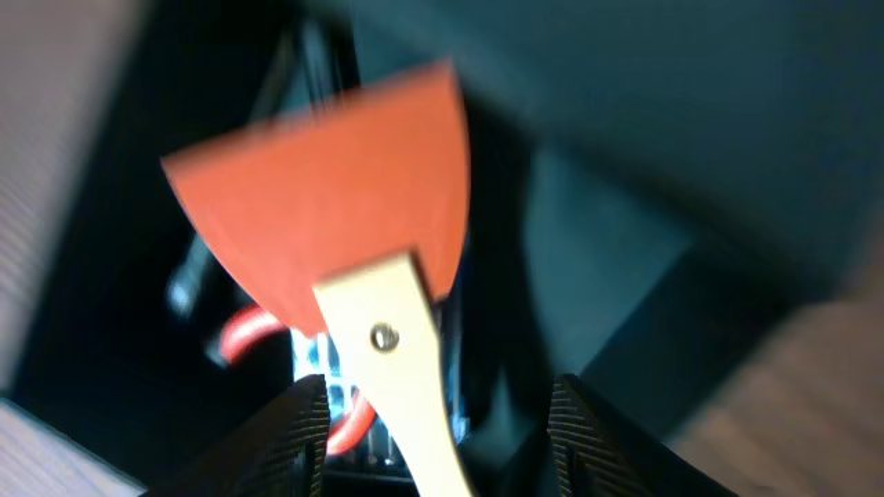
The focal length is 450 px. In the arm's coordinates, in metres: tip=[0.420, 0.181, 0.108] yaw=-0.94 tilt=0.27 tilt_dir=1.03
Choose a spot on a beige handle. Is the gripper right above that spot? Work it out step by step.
Beige handle: pixel (373, 297)
Where the gripper would land: (466, 277)
Offset right in the picture: about -0.028 m
Offset up in the picture: about 0.008 m (measured parallel to the ground, though from here the point appears below the landing spot)
Picture right, in the arm's axes = (cos(yaw), sin(yaw)) = (cos(-0.94), sin(-0.94)) = (0.590, -0.808)
Picture up, in the arm's axes = (-sin(yaw), cos(yaw)) = (0.808, 0.590)
Move = offset right * picture right + offset up * picture up = -0.028 * (0.590, -0.808) + 0.008 * (0.808, 0.590) = (-0.010, 0.027) m
Goal = tip + move = (0.420, 0.181) + (-0.010, 0.027) = (0.410, 0.208) m
Length of the move = sqrt((-0.010)^2 + 0.027^2) = 0.029 m
Lined up (within 0.02 m)? 0.029 >= 0.02, so no
